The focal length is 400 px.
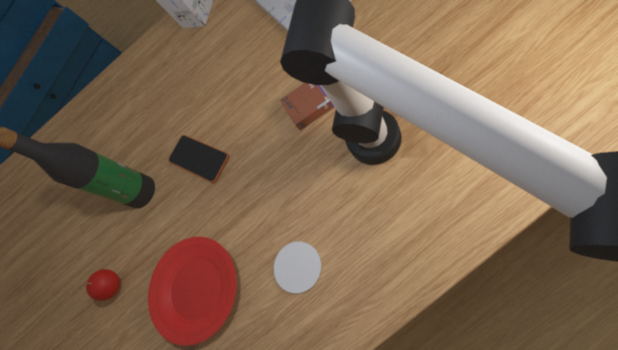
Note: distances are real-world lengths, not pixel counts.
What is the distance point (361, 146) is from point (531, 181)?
35.2cm

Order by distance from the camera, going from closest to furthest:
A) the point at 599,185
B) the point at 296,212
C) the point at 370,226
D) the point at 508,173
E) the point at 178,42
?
the point at 599,185 < the point at 508,173 < the point at 370,226 < the point at 296,212 < the point at 178,42

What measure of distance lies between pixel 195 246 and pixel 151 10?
2.104 m

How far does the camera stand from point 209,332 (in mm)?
690

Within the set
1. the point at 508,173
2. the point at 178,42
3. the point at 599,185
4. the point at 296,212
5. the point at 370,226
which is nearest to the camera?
the point at 599,185

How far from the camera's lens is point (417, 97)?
385mm

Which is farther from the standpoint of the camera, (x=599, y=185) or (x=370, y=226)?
(x=370, y=226)

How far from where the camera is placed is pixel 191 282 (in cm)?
75.0

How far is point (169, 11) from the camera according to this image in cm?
94.5

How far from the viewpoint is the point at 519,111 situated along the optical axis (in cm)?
64.1

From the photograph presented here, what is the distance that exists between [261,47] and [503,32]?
1.599ft

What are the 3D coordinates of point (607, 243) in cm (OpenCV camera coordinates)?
(23.3, 5.3, 31.0)

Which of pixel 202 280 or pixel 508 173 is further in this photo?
pixel 202 280

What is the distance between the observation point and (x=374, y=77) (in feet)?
1.322

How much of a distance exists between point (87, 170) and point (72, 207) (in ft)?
0.949

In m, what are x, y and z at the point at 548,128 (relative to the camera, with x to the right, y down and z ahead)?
(0.371, -0.072, 0.617)

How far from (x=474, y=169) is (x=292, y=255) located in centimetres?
33.5

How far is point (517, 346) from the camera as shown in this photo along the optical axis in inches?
47.32

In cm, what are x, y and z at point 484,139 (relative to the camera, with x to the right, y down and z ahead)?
(15.9, -3.2, 36.1)

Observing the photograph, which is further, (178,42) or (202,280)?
(178,42)

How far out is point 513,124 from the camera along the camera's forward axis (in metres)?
0.355

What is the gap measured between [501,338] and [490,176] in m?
0.838

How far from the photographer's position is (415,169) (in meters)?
0.671
